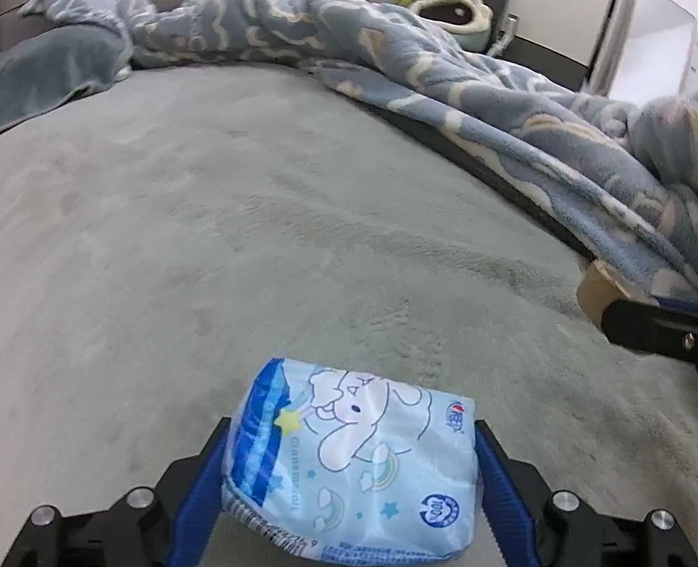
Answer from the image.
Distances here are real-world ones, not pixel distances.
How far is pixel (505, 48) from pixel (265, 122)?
The distance is about 1.787 m.
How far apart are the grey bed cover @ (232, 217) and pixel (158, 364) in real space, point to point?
Best guess: 0.127 m.
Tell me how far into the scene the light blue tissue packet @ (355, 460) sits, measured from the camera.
Roughly 0.096 m.
